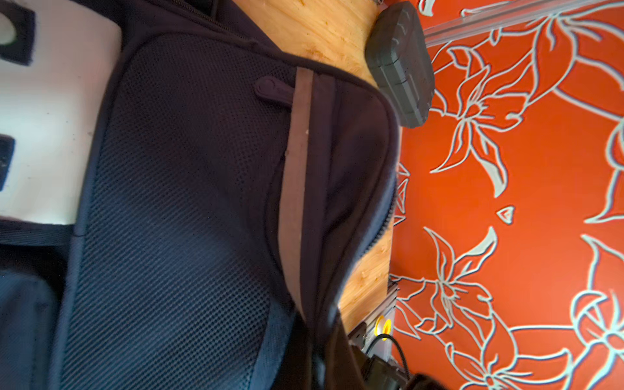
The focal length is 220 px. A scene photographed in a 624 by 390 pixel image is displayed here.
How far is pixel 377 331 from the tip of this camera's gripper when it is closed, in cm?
69.8

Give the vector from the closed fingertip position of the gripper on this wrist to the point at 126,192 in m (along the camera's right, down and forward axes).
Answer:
(-0.113, -0.048, 0.036)

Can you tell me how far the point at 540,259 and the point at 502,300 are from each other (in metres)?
0.134

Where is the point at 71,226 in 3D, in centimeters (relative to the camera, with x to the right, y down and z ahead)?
(-14.3, 2.1, 12.7)

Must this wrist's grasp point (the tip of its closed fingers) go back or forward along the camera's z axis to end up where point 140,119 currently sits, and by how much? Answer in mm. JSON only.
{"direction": "forward", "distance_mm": 40}

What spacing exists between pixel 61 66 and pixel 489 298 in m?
0.833

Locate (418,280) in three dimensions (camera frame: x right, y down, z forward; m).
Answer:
(0.334, 0.282, 0.713)

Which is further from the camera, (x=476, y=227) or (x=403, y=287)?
(x=403, y=287)

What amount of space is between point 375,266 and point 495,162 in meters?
0.397

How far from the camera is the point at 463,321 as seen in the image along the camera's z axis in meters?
0.632

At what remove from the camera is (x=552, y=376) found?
1.685ft

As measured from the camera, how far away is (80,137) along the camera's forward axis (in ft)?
0.416

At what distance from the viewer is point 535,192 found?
19.97 inches

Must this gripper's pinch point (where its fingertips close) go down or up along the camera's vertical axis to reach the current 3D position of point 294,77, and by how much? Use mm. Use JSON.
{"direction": "up", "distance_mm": 110}

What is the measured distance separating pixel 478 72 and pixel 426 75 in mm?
161

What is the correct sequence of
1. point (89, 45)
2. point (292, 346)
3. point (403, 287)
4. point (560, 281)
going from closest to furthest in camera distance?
point (292, 346)
point (89, 45)
point (560, 281)
point (403, 287)

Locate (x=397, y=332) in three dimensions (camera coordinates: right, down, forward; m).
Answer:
(0.289, 0.481, 0.777)

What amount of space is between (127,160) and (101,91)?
0.042 meters

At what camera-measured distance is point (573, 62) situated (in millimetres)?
453

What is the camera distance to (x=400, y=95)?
48.2 cm

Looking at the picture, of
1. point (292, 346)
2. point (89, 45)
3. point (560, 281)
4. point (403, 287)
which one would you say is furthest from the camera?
point (403, 287)

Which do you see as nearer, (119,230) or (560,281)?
(119,230)

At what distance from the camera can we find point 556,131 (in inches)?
18.79

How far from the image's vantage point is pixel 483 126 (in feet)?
1.850

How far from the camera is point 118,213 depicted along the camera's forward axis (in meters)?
0.130

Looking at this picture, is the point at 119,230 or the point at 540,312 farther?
the point at 540,312

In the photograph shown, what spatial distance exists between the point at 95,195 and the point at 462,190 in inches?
28.29
